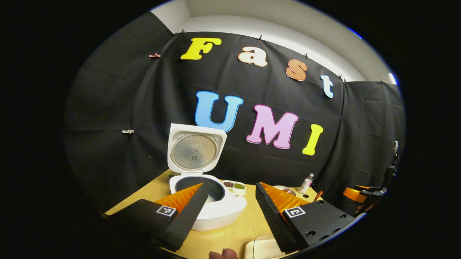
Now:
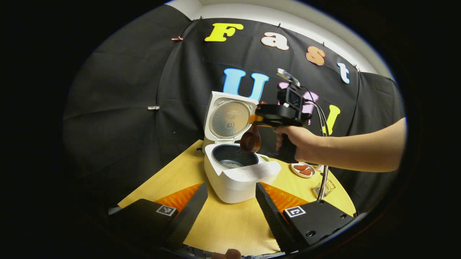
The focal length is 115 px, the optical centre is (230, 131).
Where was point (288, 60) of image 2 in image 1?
[265, 78]
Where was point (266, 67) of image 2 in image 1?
[241, 87]
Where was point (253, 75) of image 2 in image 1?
[226, 98]
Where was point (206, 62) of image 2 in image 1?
[179, 84]
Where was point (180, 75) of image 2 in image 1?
[154, 97]
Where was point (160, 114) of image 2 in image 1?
[135, 138]
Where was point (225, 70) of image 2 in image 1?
[198, 93]
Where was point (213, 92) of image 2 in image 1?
[172, 126]
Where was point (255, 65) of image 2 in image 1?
[229, 86]
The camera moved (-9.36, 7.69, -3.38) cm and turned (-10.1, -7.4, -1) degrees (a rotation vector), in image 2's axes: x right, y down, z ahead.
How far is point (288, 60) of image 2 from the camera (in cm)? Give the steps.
Same point in image 1: (265, 78)
Lens distortion: too large to triangulate
Depth ≈ 66.5 cm
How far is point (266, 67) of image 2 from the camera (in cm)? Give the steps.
Same point in image 1: (241, 87)
Lens distortion: too large to triangulate
Depth ≈ 71.7 cm
